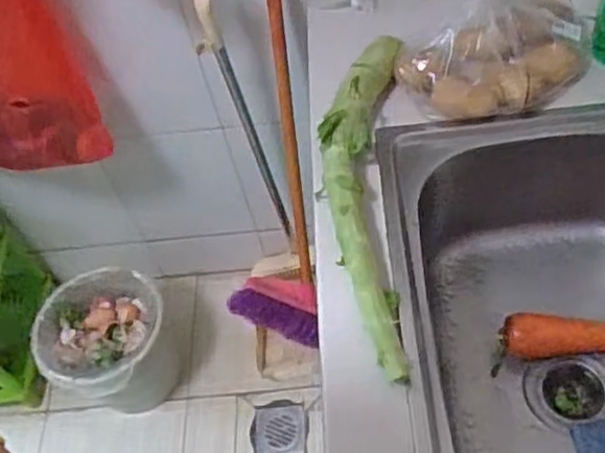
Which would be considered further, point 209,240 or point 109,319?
point 209,240

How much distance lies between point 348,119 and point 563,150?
29.5cm

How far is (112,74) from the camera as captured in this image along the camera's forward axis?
1168mm

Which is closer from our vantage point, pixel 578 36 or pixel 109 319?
pixel 578 36

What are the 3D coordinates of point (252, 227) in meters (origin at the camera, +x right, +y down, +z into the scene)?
(-0.105, 0.001, 1.534)

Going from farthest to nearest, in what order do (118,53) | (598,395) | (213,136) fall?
(213,136), (118,53), (598,395)

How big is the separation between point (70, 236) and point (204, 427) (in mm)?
493

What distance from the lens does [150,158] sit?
135.6 centimetres

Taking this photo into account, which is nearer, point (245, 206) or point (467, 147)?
point (467, 147)

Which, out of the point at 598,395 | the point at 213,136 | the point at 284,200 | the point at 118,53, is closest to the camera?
the point at 598,395

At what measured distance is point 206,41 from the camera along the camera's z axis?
1058 mm

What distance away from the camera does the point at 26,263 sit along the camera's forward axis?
64.30 inches

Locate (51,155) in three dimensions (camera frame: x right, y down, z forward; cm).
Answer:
(-39.2, -11.3, 115.4)

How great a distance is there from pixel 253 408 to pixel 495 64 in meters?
0.909

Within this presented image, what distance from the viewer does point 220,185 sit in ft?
4.715

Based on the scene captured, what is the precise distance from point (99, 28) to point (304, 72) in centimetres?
32.8

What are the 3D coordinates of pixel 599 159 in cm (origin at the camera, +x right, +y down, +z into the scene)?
(38.5, -8.7, 89.3)

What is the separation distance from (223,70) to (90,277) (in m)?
0.552

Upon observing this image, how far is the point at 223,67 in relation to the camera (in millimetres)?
1118

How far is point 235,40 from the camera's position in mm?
1189

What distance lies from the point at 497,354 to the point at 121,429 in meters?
0.912

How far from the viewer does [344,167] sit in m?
0.798

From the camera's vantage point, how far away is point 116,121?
126.8 cm
